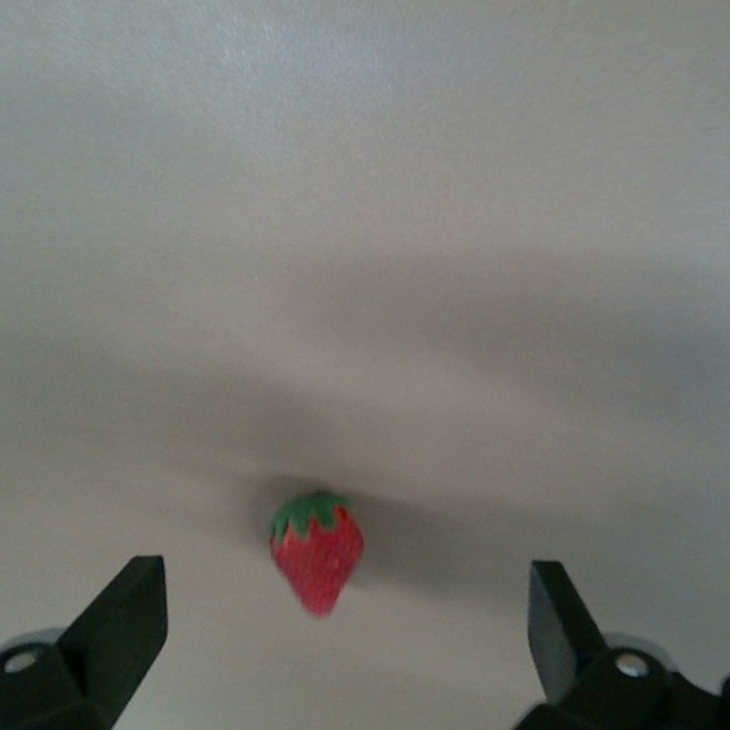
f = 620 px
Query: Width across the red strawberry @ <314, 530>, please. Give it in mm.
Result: 28 millimetres
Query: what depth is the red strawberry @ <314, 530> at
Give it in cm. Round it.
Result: 20 centimetres
